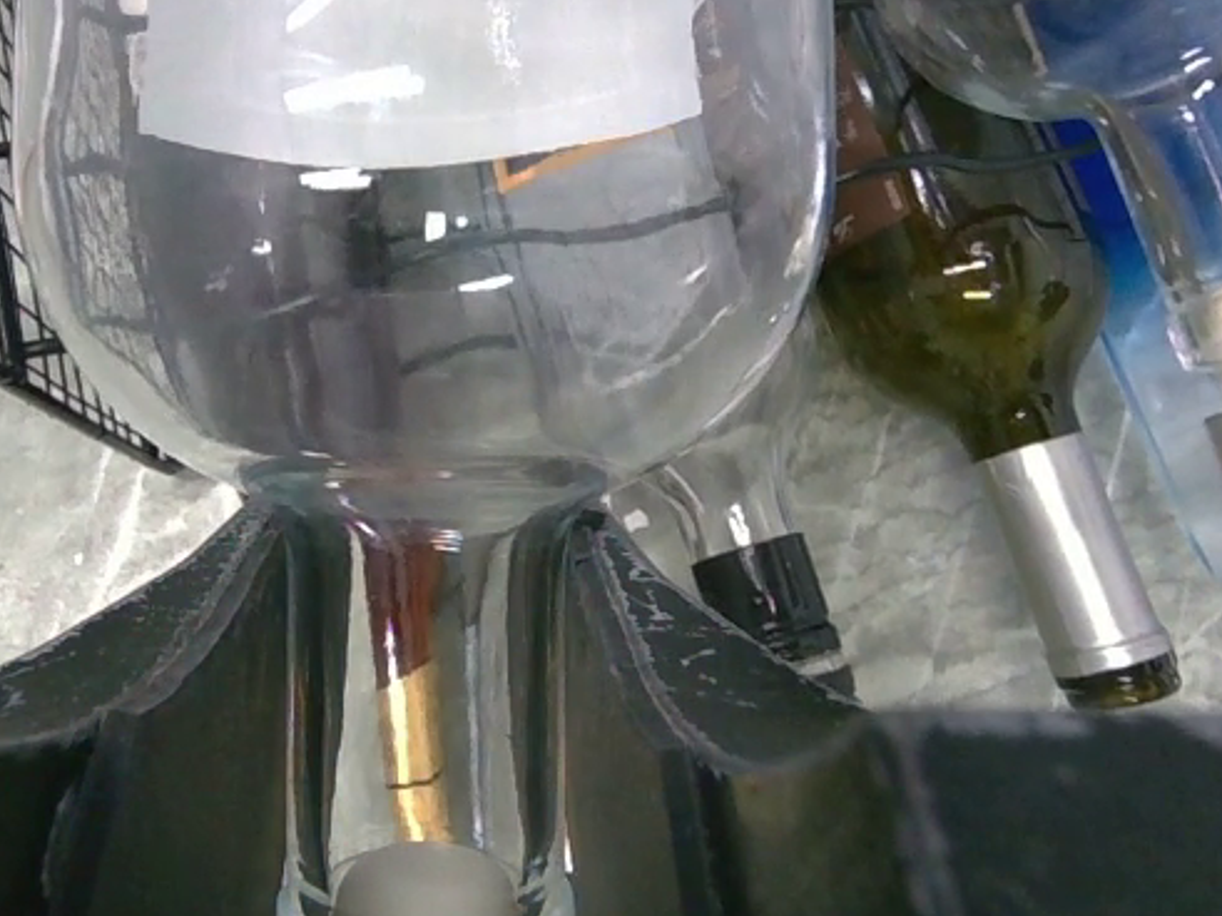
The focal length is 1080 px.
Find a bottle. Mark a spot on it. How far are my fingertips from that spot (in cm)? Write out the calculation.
Where the fingertips would meet: pixel (440, 506), depth ~ 14.9 cm
Bottle: pixel (959, 280), depth ~ 27.7 cm
Forward = object depth - fingertip depth = 27.7 - 14.9 = 12.8 cm
Right of the fingertips ~ 12.9 cm
Down from the fingertips ~ -4.3 cm
Total distance = sqrt(forward**2 + right**2 + down**2) = sqrt(12.8**2 + 12.9**2 + (-4.3)**2) = 18.7 cm
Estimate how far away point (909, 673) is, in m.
0.324
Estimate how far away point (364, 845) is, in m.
0.124
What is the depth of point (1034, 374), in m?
0.279
